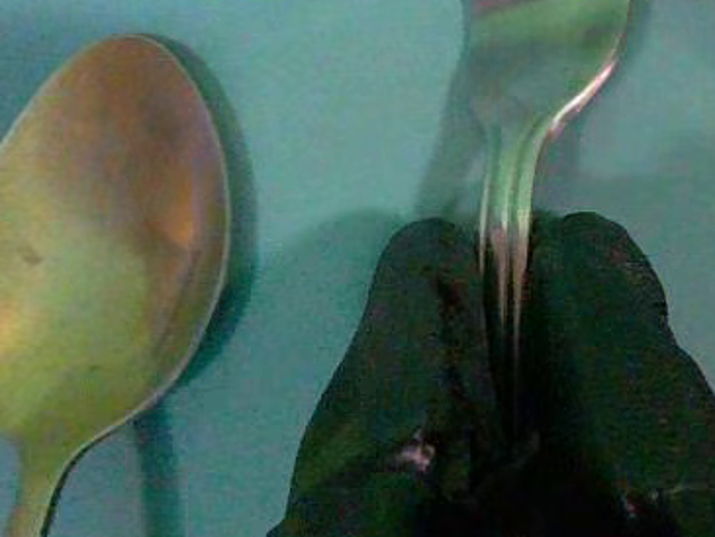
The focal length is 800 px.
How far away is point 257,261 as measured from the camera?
0.112m

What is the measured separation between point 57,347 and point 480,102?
0.066 metres

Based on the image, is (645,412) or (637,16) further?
(637,16)

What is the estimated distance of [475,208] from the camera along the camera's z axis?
3.90 inches

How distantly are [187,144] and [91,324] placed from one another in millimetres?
28

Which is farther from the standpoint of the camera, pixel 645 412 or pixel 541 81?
pixel 541 81

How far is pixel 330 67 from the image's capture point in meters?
0.107

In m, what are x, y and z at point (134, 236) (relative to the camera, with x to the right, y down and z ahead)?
(-0.032, -0.005, 0.117)

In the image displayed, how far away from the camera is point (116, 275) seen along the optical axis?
0.116 meters

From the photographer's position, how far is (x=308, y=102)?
0.350 feet

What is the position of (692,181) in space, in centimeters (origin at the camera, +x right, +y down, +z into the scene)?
(4.2, -1.1, 9.5)

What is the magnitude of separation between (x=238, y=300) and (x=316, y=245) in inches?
0.53

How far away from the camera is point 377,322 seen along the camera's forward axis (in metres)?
0.076

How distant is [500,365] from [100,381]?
56 mm

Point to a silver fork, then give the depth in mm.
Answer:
(525, 12), 99 mm

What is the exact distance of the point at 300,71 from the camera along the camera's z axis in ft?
0.351

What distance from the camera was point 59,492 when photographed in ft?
0.321
